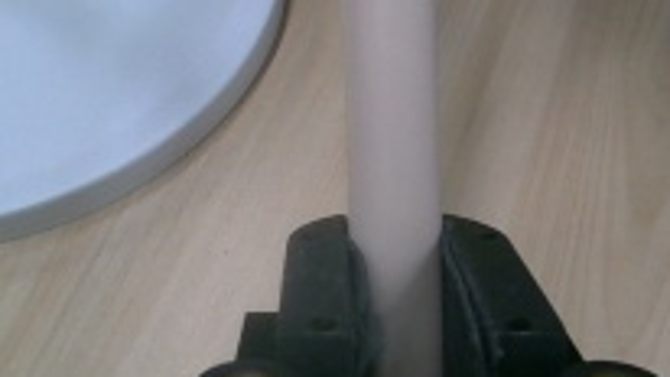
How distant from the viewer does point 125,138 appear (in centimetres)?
19.8

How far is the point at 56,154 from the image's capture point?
0.639 feet

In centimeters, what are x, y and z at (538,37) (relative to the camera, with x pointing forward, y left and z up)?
(24.2, -6.8, 5.1)

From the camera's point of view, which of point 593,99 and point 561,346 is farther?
point 593,99

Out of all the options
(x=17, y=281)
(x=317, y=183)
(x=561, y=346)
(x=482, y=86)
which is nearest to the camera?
(x=561, y=346)

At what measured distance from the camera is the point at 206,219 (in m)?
0.199

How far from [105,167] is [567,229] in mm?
131

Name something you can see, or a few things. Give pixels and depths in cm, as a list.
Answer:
- spatula [391, 86]: 8.6 cm

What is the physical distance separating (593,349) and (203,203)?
0.374 ft

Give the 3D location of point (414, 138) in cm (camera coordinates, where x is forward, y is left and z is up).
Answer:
(8.6, -1.0, 0.6)

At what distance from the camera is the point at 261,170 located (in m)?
0.208

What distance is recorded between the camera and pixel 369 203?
0.086 metres

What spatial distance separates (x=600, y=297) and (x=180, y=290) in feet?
0.376

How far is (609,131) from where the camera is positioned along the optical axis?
0.224 meters

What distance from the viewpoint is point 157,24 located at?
221mm

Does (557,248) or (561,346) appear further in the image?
(557,248)

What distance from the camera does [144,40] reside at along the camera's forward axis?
217mm

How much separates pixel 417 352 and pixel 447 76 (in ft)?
0.522
